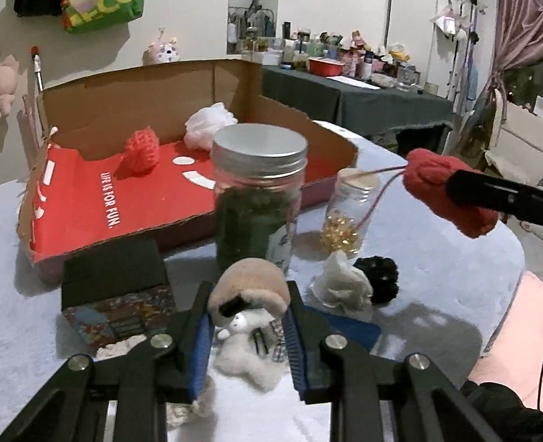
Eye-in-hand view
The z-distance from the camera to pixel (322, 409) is one hundred fifty-one millimetres.
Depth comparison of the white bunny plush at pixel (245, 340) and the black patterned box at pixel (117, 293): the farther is the white bunny plush.
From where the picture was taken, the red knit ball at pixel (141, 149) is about three hundred twenty-four millimetres away.
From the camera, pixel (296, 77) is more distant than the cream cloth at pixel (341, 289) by eight hundred six millimetres.
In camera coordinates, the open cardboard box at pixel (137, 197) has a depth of three hundred seven millimetres.
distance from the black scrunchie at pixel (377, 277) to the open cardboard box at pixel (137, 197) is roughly two hundred seventy-three millimetres
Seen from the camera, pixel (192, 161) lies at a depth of three hundred ninety-seven millimetres.
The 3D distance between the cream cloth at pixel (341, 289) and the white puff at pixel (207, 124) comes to three hundred one millimetres.
